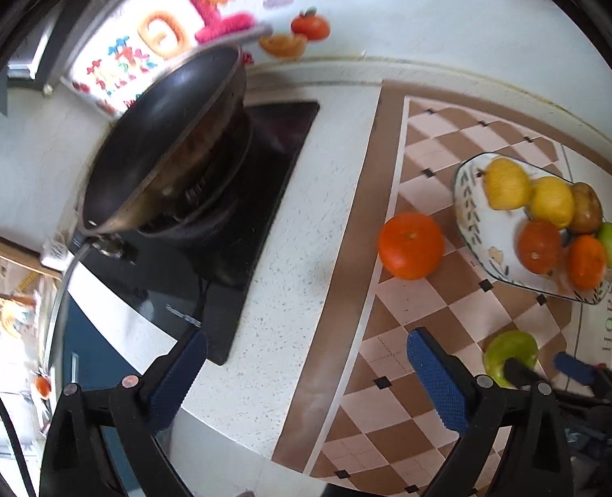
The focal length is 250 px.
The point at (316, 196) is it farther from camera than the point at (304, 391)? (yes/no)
Yes.
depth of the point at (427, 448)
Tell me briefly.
Close to 16.8 centimeters.
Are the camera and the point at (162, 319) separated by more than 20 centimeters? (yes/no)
Yes.
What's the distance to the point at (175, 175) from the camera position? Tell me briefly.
About 19.0 centimeters.
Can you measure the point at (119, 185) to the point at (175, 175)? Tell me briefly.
Estimated: 21.4 centimeters.
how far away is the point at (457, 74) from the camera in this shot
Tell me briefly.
Close to 25.3 centimeters.
